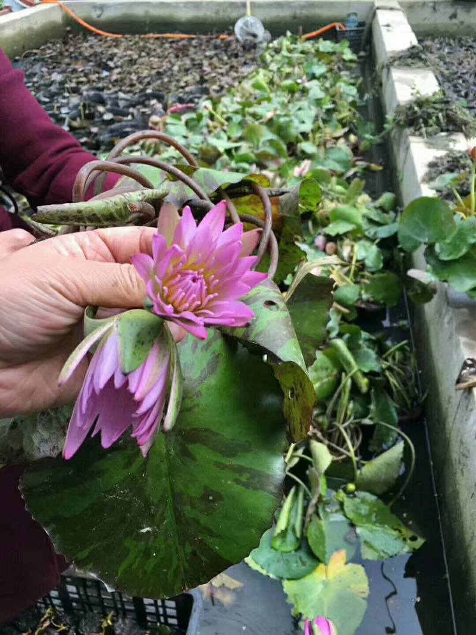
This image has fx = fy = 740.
With the gripper opened to 10 centimeters, will the purple water lily flower at pixel (200,270) fit between the fingers? Answer yes or no. -> yes
Between the purple water lily flower at pixel (200,270) and the wet leaf at pixel (174,481), which is at greater depth? -> the wet leaf
